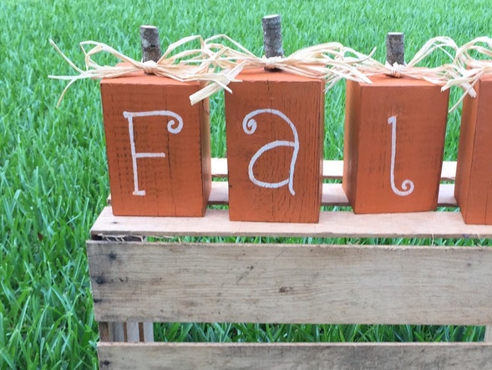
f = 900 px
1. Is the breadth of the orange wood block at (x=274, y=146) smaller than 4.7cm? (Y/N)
N
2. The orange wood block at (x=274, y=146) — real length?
14cm
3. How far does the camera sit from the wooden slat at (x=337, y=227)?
85cm
